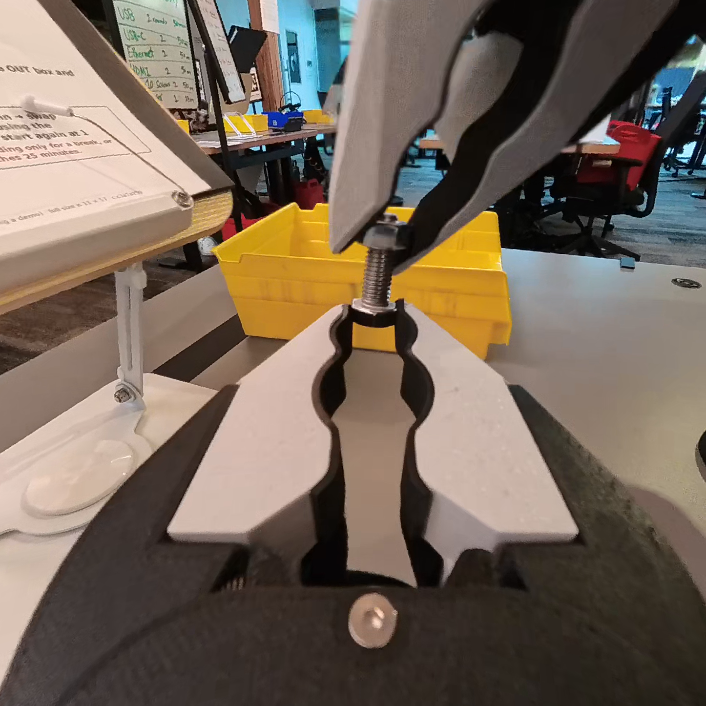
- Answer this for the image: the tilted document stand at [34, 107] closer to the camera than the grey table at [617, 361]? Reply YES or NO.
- YES
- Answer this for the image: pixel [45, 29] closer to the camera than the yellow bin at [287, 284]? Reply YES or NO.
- YES
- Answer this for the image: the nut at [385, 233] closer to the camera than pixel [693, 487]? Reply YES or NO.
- YES
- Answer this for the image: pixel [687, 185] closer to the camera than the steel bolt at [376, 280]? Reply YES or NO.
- NO
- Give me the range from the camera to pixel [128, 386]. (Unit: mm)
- 335 millimeters
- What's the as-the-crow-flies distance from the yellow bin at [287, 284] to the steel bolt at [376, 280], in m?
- 0.28 meters
